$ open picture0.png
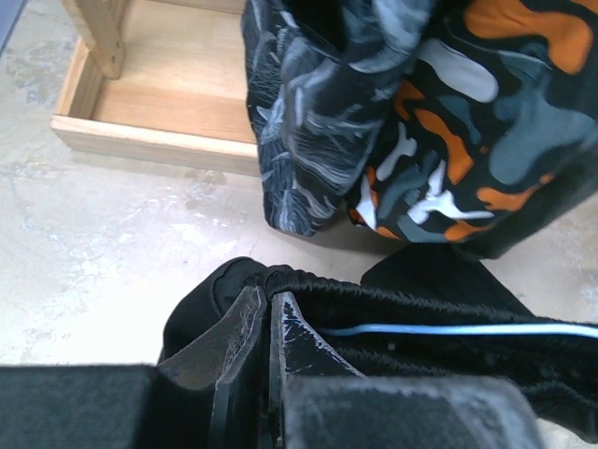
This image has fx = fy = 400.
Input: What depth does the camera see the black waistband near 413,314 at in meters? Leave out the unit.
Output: 0.173
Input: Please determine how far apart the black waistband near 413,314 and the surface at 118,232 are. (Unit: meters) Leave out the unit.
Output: 0.369
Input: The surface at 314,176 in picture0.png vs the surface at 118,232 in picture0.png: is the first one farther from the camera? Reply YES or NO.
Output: NO
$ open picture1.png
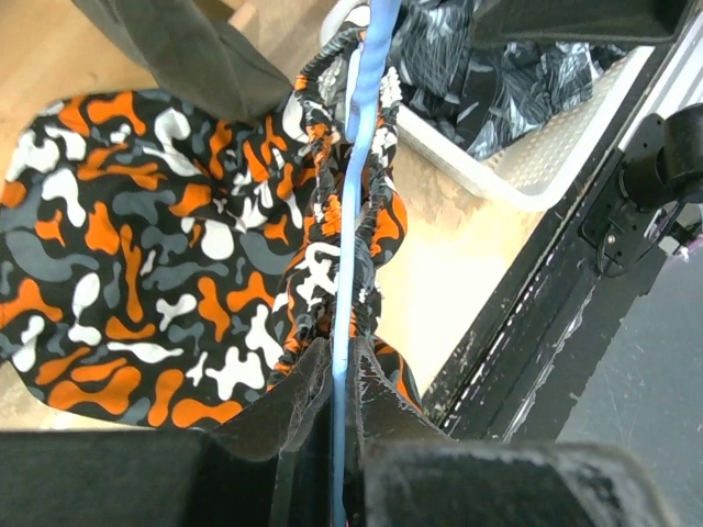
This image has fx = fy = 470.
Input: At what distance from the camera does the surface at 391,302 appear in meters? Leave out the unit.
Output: 0.490
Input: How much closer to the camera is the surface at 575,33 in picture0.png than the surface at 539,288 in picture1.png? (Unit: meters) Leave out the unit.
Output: 0.381
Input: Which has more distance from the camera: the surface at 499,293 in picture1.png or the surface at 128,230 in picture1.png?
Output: surface at 499,293 in picture1.png
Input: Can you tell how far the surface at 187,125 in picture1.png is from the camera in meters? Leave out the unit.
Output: 0.428
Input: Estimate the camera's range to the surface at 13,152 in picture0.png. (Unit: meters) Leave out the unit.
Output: 0.456
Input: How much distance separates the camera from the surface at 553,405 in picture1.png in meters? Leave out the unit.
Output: 0.493
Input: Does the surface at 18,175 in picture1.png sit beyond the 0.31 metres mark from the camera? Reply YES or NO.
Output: YES
